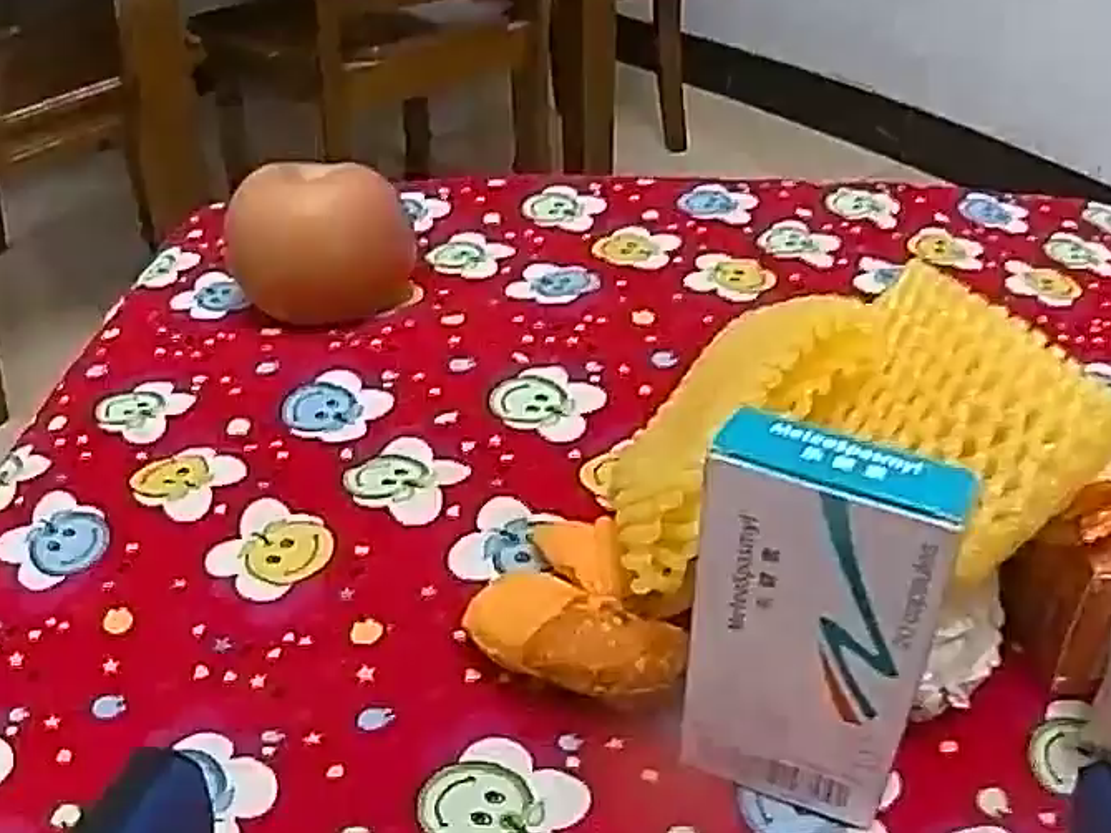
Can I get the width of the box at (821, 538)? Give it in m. The box at (821, 538) is roughly 0.048 m across.
